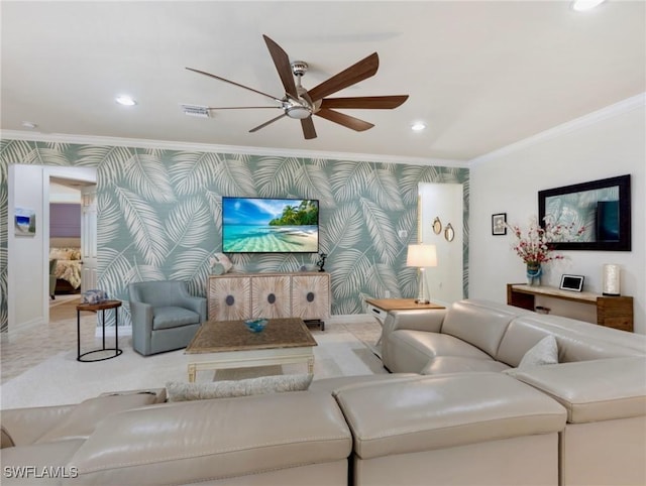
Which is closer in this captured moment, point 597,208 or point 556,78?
point 556,78

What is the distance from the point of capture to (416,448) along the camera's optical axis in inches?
34.4

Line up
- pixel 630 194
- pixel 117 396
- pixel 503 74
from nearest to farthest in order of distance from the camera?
pixel 117 396 → pixel 503 74 → pixel 630 194

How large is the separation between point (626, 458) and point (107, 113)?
15.3ft

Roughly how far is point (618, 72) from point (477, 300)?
2.24 meters

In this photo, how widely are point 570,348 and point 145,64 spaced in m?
3.55

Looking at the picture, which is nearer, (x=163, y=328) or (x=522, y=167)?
(x=163, y=328)

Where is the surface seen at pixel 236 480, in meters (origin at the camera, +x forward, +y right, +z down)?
(0.79, -0.23, 0.62)

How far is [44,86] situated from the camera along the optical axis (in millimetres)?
2768

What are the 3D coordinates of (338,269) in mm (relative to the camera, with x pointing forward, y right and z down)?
(4996, 257, 440)

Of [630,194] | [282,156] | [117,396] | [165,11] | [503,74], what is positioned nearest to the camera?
[117,396]

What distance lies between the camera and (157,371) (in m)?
3.02

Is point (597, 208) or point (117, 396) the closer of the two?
point (117, 396)

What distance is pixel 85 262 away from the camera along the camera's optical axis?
5.96 metres

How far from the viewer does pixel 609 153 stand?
3.23 meters

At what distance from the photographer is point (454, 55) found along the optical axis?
231 cm

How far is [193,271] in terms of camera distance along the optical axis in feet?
14.8

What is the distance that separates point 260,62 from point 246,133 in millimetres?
1718

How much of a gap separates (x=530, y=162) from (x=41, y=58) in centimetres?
534

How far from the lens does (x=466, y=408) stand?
0.92 m

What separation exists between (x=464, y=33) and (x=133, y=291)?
4202 millimetres

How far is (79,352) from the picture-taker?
3.28 metres

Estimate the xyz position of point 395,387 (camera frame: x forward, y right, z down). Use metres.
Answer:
(1.02, 0.24, 0.49)
